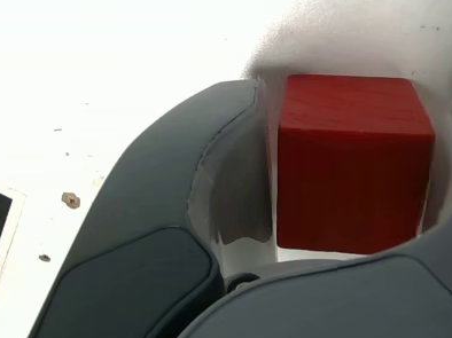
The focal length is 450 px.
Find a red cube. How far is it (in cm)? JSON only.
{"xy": [357, 135], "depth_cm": 11.2}
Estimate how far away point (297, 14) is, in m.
0.141
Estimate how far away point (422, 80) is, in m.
0.146
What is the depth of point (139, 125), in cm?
16.6
